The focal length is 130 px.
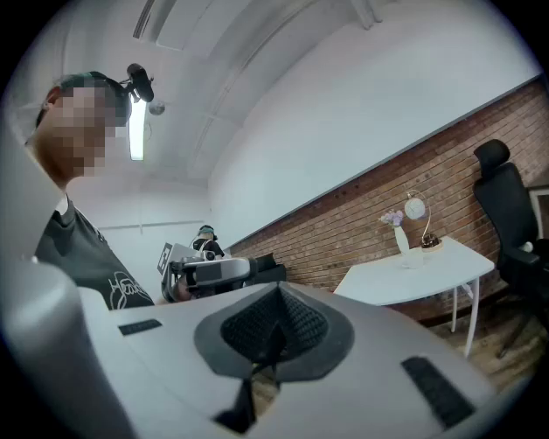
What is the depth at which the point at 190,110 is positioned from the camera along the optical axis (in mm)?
1378

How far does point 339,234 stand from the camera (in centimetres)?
112.3

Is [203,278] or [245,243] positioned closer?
[203,278]

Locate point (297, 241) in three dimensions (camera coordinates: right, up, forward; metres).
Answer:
(0.259, -0.251, 1.453)

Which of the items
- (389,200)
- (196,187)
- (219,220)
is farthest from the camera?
(196,187)

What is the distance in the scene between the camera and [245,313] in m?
0.067

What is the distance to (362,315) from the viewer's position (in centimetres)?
5.3

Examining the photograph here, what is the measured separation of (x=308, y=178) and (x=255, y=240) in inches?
48.47

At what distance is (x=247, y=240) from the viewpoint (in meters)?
2.138

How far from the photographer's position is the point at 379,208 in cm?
87.0

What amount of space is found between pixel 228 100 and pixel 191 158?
134.0cm

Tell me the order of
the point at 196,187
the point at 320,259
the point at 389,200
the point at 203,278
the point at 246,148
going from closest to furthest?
the point at 203,278 → the point at 389,200 → the point at 320,259 → the point at 246,148 → the point at 196,187

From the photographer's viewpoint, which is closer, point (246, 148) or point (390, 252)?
point (390, 252)

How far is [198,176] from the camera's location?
8.858 ft

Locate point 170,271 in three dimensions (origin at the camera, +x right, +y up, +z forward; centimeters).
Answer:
(-15.9, -7.9, 16.5)

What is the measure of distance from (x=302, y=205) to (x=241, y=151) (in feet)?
4.415

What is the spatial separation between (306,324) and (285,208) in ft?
4.302

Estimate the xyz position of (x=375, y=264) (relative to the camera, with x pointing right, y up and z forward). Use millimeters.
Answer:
(777, -351, 842)

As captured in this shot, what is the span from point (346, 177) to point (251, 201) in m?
1.214

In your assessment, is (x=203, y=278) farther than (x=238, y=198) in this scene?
No

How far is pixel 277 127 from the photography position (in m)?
1.348

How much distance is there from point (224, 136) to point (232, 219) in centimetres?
144.3

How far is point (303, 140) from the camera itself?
1.136m
